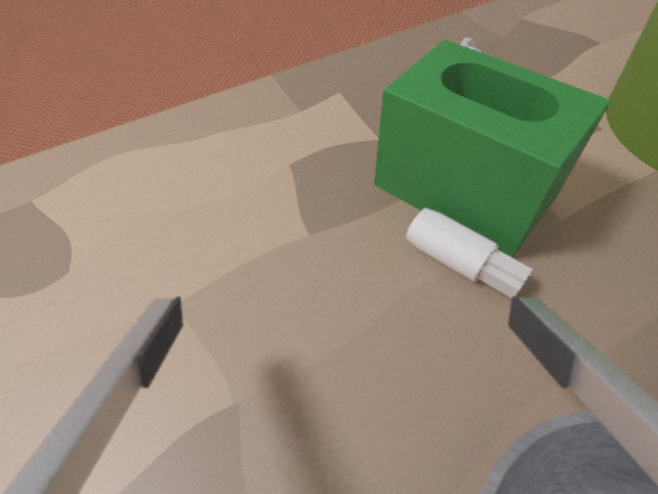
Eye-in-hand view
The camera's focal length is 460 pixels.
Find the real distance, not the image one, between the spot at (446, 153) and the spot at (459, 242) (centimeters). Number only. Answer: 3
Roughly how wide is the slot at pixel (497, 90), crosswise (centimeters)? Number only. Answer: 2
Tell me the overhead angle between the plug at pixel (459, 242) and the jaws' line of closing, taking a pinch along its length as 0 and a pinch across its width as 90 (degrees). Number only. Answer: 41
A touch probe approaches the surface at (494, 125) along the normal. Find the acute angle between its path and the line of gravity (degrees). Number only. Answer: 0
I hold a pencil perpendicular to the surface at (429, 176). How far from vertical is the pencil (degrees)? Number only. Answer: 90
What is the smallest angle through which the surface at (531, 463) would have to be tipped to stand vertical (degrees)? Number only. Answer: 26
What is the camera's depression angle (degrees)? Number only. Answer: 54
